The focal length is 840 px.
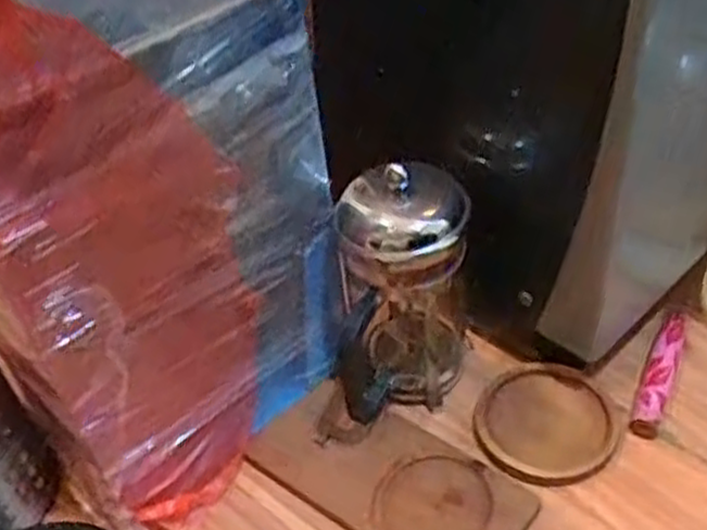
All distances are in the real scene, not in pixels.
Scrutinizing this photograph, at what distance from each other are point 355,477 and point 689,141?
1.168 feet

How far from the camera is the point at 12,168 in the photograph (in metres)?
0.400

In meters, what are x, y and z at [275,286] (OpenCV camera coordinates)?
(-0.052, 0.014, 0.566)

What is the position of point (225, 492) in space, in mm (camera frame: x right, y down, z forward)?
(-89, 159, 593)

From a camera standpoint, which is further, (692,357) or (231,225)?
(692,357)

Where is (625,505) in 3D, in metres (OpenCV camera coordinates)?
(0.181, 0.161, 0.549)

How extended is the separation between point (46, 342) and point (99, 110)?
0.431ft

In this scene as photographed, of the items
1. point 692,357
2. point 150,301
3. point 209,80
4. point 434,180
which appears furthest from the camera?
point 692,357

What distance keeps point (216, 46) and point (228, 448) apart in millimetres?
288

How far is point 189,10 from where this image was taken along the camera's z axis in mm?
401

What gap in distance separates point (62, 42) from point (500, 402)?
15.08 inches

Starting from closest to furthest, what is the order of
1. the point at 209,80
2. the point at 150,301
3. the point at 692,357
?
the point at 209,80, the point at 150,301, the point at 692,357

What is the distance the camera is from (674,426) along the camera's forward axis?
0.581 meters

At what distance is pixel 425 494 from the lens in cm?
57.1

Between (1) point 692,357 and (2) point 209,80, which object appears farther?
(1) point 692,357

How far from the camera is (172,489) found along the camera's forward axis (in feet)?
1.872

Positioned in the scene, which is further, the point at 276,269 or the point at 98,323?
the point at 276,269

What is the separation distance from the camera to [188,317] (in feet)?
1.735

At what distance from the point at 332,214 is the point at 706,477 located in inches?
12.25

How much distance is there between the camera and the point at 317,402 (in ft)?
2.056

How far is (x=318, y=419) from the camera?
615 mm

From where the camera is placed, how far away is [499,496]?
0.562 metres

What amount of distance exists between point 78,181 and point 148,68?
6.7 centimetres
